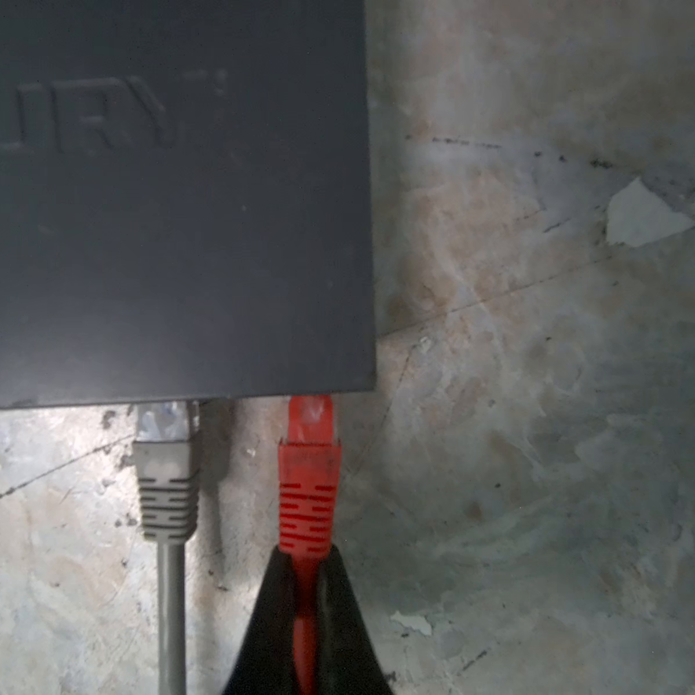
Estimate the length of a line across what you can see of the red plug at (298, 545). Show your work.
Physical size ≈ 1.1 cm
Edge pixels: (279, 545), (331, 545)
Size in the image = 331 − 279 = 52 px
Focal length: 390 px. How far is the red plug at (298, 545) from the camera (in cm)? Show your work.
Distance = focal length × physical size / size in the image = 390 × 1.1 / 52 = 8.3 cm
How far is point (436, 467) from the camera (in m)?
0.10
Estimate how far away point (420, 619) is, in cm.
10.5
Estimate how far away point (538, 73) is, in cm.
9.2
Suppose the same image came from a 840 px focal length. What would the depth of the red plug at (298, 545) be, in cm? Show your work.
Distance = focal length × physical size / size in the image = 840 × 1.1 / 52 = 17.8 cm
